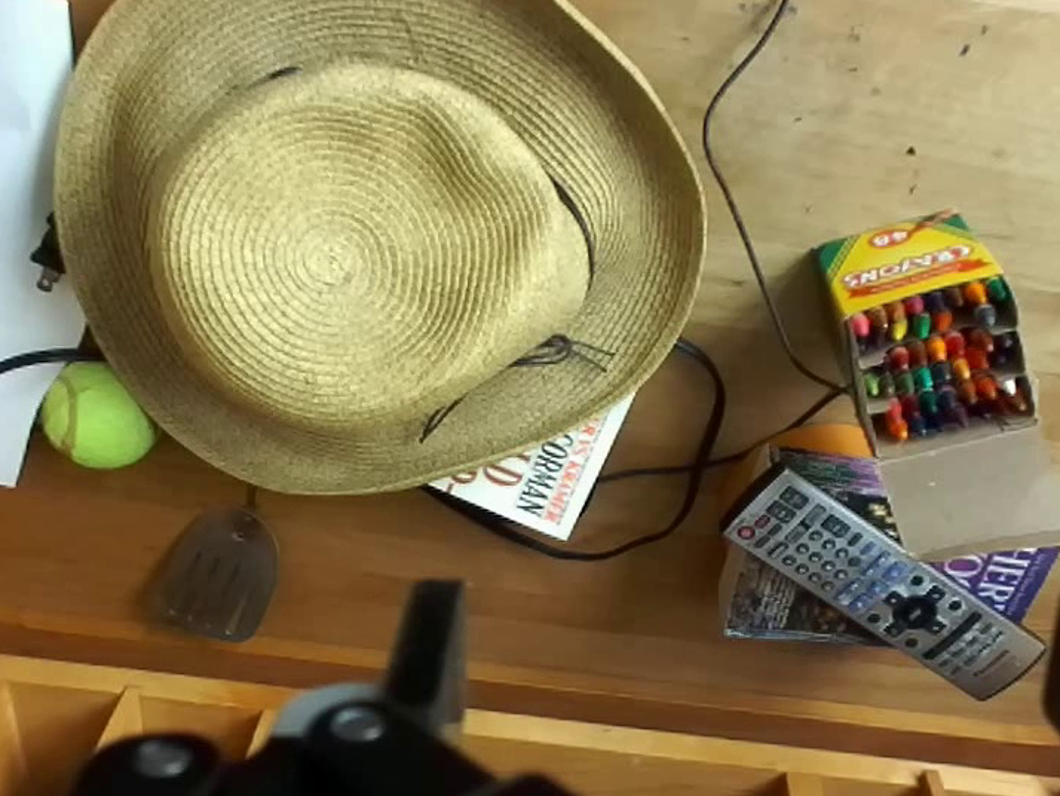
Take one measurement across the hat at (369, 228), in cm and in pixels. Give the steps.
True span ≈ 32.6 cm
Edge pixels: (60, 228), (704, 228)
Span in the image = 704 − 60 = 644 px
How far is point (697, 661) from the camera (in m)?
0.744
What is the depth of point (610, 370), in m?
0.577
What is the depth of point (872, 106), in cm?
53.4
